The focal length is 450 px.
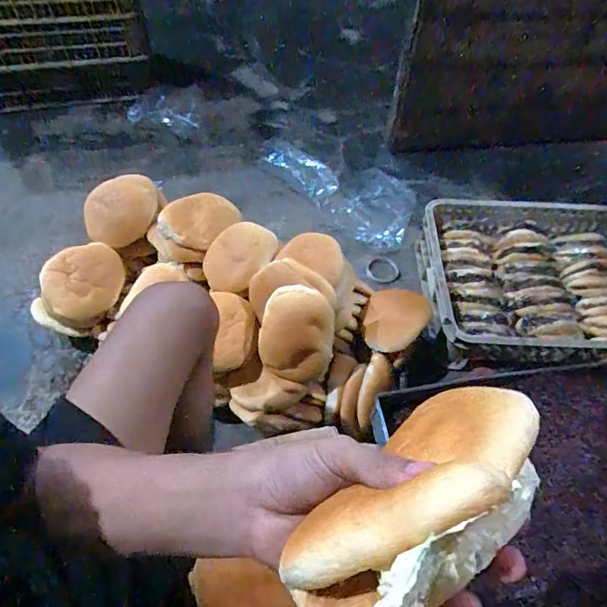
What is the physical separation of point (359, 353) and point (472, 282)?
14.35 inches

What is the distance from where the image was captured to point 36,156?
5.190ft

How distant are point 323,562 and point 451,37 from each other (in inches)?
54.68

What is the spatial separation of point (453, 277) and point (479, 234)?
17.7 cm

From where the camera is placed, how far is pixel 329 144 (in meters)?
1.594

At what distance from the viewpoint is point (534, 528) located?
539 mm

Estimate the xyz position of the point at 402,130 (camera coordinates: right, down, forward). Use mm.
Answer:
(334, -583, 1499)

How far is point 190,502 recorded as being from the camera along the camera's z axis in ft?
0.844

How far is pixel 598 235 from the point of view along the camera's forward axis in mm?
1205

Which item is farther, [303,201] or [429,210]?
[303,201]

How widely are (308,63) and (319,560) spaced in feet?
5.402

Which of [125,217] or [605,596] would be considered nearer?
[605,596]

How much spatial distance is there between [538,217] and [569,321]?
12.32 inches

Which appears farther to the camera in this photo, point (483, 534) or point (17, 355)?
point (17, 355)

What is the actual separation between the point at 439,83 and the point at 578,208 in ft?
1.792

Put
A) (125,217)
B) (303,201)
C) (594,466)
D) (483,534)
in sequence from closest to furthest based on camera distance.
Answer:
(483,534), (594,466), (125,217), (303,201)

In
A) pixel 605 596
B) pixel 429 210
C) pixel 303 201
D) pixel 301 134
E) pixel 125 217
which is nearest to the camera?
pixel 605 596

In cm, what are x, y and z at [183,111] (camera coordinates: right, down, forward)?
(-43.8, -70.3, 162.5)

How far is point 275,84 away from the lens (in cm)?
164.8

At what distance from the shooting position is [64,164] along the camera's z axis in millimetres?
1650

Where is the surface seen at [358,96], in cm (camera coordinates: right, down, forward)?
(18.5, -69.4, 149.5)

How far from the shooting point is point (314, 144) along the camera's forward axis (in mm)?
1558

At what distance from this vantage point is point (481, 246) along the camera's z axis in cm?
119.0
